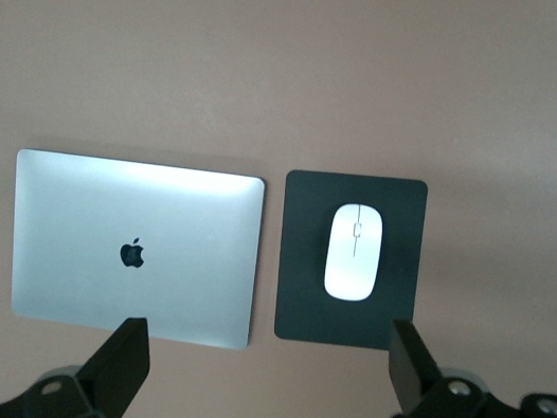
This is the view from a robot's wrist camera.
[request] is the gripper right of the laptop at (120,239)
Yes or no?
[reply] yes
[request] Along the gripper's forward direction, how far do the fingertips have left to the laptop at (120,239)?
[reply] about 33 centimeters
[request] Relative to the hand, does the mouse at (353,254) fall on the left or right?
[reply] right
